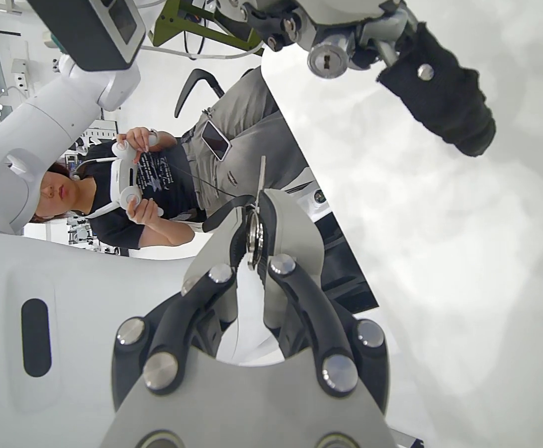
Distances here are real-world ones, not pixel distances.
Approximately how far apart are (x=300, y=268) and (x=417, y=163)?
317 mm

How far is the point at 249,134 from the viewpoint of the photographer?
719mm

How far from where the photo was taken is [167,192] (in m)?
0.810

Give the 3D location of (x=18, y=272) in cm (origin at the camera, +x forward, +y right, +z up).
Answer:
(20.2, -23.8, -4.7)

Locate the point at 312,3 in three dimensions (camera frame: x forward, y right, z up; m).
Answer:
(0.087, 0.016, 0.089)

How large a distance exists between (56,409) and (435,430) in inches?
18.53

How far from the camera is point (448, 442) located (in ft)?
1.070

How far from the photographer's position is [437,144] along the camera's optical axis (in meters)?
0.301

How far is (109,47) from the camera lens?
0.324ft

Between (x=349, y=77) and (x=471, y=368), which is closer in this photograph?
(x=471, y=368)

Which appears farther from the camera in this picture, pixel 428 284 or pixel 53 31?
pixel 428 284

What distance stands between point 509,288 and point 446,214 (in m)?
0.105

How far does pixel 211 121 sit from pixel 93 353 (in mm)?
759

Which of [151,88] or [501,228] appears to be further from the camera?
[151,88]

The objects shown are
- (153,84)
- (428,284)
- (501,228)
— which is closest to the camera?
(501,228)

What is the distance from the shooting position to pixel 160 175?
798 millimetres

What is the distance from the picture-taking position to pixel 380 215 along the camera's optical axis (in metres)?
0.374

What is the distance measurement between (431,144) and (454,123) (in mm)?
234

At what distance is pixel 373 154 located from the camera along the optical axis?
369 mm

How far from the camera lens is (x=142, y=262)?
1.158 feet

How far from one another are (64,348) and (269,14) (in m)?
0.317

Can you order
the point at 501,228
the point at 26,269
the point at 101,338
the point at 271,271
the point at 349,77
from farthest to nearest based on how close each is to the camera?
the point at 349,77, the point at 501,228, the point at 101,338, the point at 26,269, the point at 271,271

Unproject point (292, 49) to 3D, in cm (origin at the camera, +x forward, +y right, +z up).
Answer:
(46.1, 4.2, 35.8)
